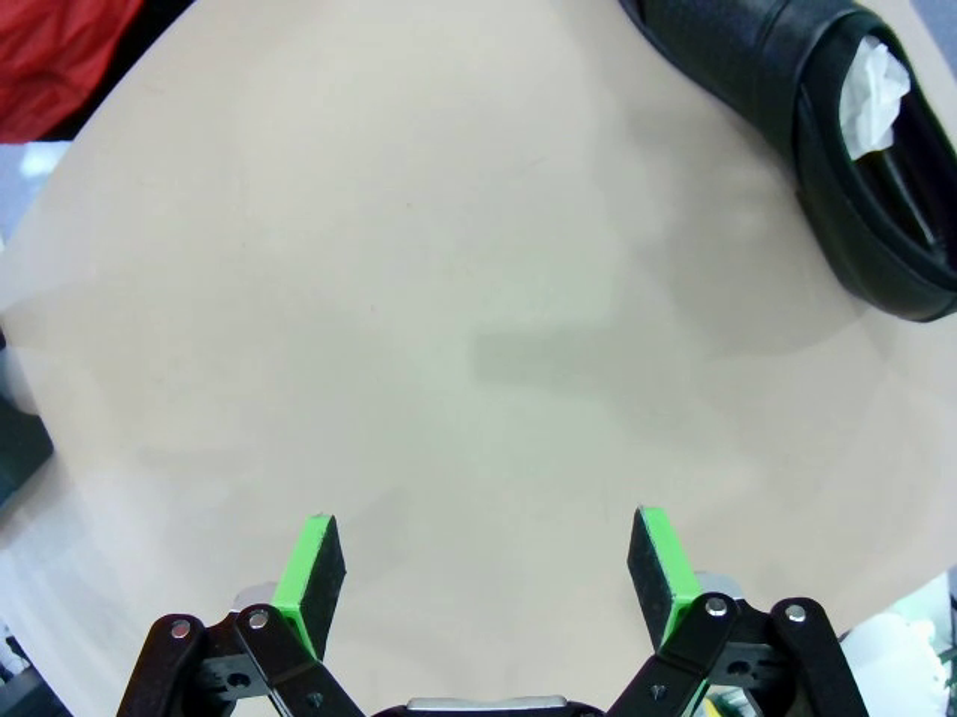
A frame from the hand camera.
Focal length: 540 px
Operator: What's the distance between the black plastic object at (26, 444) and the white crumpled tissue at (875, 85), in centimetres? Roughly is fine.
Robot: Estimated: 62 centimetres.
